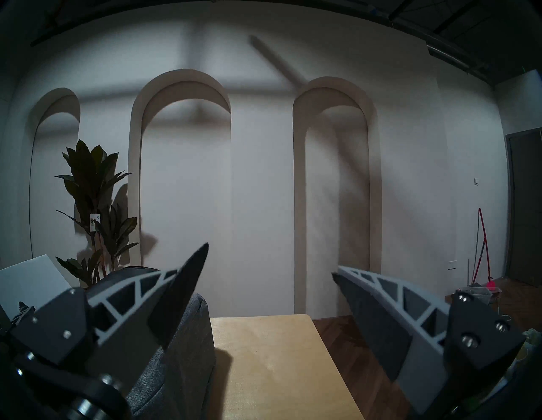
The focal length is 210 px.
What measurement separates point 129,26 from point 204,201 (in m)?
1.802

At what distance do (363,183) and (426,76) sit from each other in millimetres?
1395

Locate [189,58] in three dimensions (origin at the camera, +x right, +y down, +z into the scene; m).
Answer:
(-0.643, -1.248, 1.522)

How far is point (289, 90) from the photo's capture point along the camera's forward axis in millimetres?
1622

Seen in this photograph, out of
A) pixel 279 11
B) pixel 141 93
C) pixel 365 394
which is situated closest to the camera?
pixel 365 394

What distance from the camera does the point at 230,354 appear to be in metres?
0.422

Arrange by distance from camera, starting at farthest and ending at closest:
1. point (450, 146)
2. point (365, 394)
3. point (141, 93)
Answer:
point (450, 146) > point (141, 93) > point (365, 394)

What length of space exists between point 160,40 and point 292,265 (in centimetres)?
220.8

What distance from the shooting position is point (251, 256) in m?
1.598

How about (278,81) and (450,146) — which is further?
(450,146)

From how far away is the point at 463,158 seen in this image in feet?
6.741

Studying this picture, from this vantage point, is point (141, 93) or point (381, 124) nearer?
point (141, 93)

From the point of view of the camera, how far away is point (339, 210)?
6.151 feet

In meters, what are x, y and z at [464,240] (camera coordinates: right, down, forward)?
(2.309, 0.354, 2.055)

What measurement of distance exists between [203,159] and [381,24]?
2.317 m

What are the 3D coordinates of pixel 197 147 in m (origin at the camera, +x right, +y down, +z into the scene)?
(-0.609, -0.533, 1.725)

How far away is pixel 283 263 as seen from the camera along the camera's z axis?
5.339 ft

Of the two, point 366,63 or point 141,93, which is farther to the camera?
point 366,63

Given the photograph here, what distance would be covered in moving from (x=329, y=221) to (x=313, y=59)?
144.2 centimetres

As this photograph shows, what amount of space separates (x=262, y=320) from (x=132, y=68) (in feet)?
6.790

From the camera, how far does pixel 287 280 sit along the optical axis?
1631mm

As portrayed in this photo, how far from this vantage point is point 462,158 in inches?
80.81

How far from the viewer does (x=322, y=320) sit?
181.2 cm
